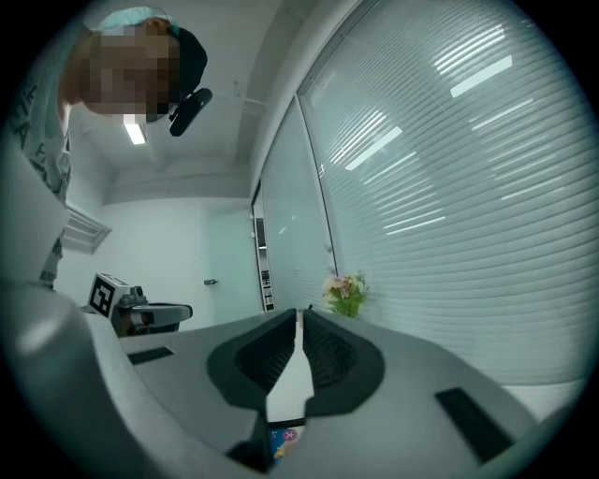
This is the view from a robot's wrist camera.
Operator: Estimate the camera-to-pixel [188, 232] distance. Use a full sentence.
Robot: The camera is separated from pixel [188, 232] by 198 cm.
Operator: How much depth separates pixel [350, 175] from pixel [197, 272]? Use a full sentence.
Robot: Compared with pixel [350, 175], pixel [197, 272] is farther from the lens by 141 cm.
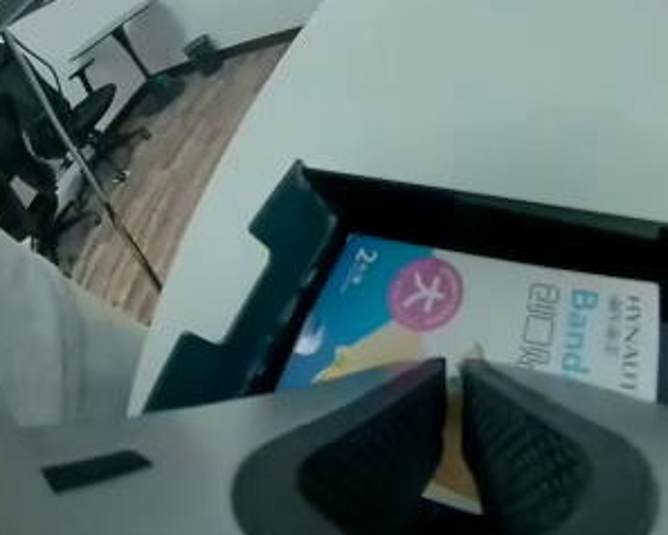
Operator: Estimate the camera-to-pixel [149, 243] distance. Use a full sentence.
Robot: The camera is separated from pixel [149, 243] by 172 cm.
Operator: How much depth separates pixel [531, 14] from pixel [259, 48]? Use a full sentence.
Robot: Compared with pixel [531, 14], pixel [259, 48] is farther from the lens by 214 cm.
